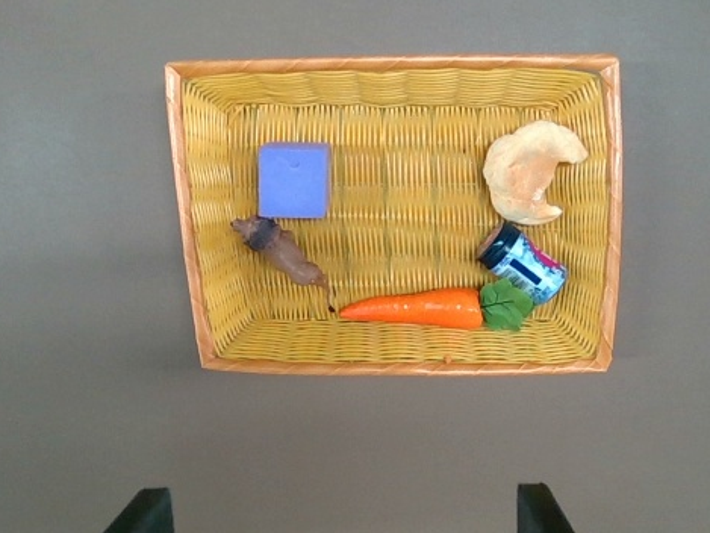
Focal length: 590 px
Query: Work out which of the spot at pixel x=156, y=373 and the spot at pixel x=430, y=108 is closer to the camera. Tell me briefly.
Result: The spot at pixel x=430, y=108, it seems.
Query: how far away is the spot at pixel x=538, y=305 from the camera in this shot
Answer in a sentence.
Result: The depth is 54.2 cm.
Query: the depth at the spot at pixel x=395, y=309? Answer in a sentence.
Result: I'd say 57.8 cm.
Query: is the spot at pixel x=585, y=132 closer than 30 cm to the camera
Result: no
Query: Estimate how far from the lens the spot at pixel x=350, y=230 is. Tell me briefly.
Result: About 58.6 cm.
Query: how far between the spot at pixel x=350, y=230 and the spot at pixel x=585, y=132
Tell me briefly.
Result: roughly 23.6 cm
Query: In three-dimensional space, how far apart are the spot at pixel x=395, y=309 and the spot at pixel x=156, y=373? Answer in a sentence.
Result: I get 27.1 cm.
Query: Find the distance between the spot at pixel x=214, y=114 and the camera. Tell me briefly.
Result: 55.2 cm or so.
